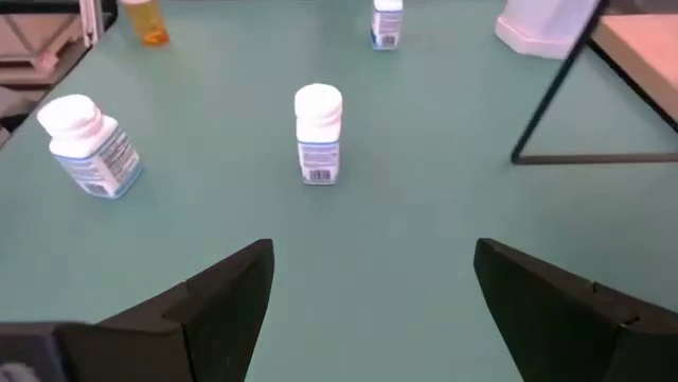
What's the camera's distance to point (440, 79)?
The estimated depth of point (440, 79) from the camera is 0.437 m.
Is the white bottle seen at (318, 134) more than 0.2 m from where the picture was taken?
Yes.
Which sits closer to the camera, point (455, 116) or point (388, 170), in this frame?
Between point (455, 116) and point (388, 170), the one closer to the camera is point (388, 170).
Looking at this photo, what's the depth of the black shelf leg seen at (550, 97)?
Seen from the camera, the black shelf leg seen at (550, 97) lies at a depth of 0.285 m.
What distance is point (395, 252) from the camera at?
Point (395, 252) has a depth from the camera of 0.282 m.
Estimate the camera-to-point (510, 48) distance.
Relative to the camera, point (510, 48) sits at a depth of 0.486 m.
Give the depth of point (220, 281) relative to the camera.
The distance from the camera to point (220, 281) is 0.074 m.
